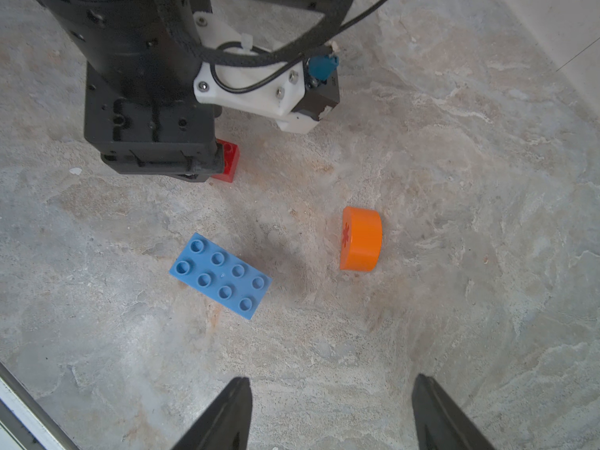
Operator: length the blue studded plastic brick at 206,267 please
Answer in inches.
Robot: 2.5 inches
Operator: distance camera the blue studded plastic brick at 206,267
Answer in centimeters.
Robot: 19.0 centimeters
